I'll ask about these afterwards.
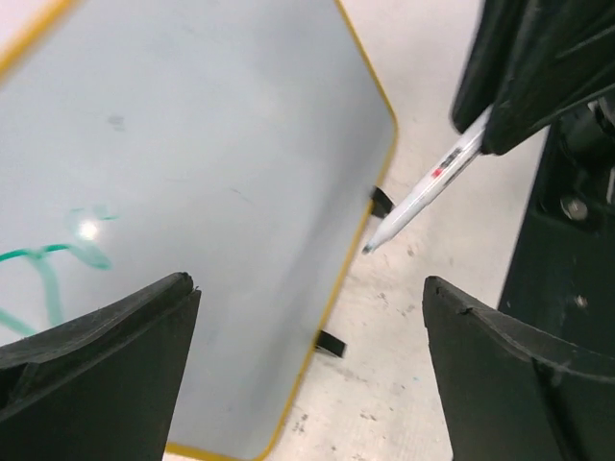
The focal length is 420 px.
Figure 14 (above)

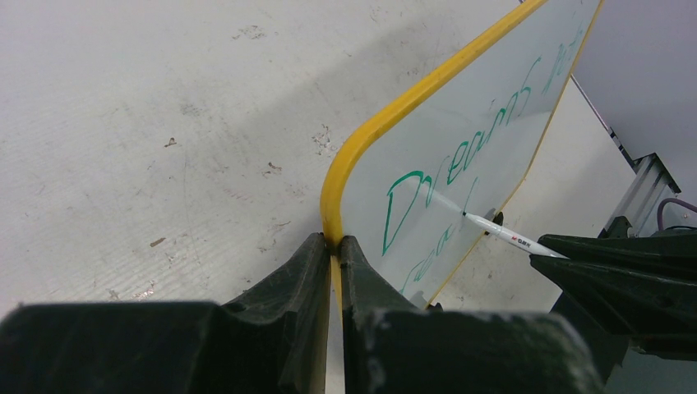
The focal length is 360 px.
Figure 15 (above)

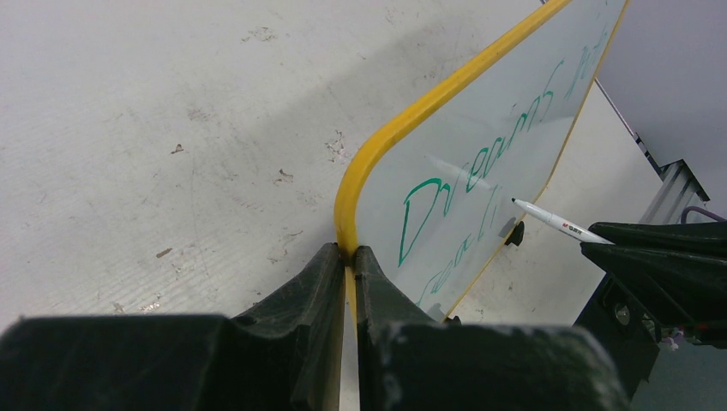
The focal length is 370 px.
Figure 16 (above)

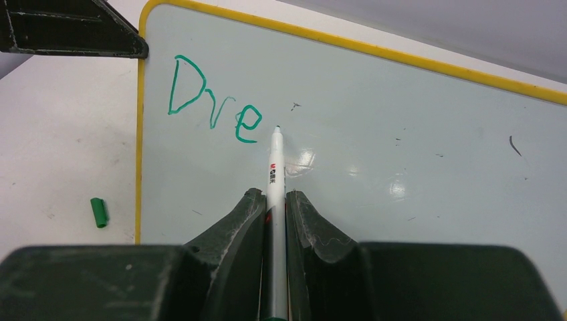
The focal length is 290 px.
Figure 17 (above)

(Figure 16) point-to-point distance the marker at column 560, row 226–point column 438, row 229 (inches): 5.2
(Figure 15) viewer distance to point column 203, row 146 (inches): 13.2
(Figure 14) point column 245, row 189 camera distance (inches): 11.0
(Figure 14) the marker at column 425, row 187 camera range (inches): 6.6
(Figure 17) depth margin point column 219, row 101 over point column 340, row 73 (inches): 1.5
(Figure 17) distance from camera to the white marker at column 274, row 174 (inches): 6.3
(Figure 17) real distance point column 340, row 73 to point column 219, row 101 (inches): 3.7
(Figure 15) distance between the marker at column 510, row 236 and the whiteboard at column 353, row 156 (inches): 8.1
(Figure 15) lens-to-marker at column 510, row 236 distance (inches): 11.1
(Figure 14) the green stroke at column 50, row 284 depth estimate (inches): 7.6
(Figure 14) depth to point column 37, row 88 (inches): 7.3
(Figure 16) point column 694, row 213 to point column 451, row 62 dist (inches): 22.1
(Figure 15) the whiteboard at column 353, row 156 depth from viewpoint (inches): 4.9
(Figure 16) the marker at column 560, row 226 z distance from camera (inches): 11.2
